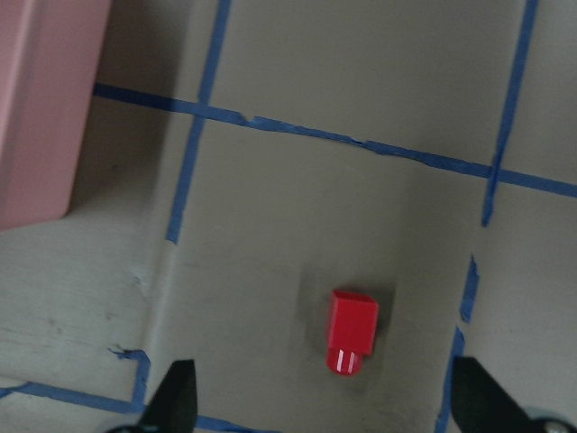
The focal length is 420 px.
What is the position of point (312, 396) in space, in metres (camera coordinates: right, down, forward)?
(0.017, 0.141, 0.329)

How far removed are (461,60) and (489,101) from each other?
3.8 cm

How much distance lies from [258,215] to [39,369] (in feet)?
0.688

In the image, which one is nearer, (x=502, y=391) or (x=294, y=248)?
(x=502, y=391)

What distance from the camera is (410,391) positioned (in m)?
0.330

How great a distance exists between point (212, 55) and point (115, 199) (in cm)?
13.4

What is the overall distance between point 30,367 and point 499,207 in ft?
1.271

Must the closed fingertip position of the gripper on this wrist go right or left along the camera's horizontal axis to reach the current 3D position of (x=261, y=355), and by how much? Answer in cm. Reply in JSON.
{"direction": "left", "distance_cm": 3.4}

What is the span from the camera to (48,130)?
26.8 centimetres

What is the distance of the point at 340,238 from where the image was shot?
0.326 metres

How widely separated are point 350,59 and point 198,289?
8.38 inches

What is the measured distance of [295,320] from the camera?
1.075ft

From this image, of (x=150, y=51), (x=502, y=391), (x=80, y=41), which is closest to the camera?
(x=502, y=391)

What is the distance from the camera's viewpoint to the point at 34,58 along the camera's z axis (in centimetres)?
23.7

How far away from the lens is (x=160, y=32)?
32.3 centimetres

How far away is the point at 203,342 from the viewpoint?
32.7 cm

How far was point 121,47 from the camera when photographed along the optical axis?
323 millimetres

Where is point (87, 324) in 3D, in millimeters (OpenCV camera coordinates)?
(-158, 84, 326)

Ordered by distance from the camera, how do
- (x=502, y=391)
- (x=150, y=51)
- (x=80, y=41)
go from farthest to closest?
(x=150, y=51)
(x=80, y=41)
(x=502, y=391)

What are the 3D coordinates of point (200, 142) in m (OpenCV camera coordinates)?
(-0.069, -0.058, 0.324)

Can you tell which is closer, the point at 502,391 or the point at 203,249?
the point at 502,391

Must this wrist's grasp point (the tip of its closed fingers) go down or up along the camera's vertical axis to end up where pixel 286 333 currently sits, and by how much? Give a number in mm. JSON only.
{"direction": "down", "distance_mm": 34}

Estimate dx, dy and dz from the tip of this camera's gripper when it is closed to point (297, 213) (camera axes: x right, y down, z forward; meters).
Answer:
(-0.007, -0.060, 0.165)

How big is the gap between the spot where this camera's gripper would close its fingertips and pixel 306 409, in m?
0.193

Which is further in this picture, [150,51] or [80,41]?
[150,51]

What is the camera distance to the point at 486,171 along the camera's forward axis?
0.326m

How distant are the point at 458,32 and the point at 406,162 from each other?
0.356ft
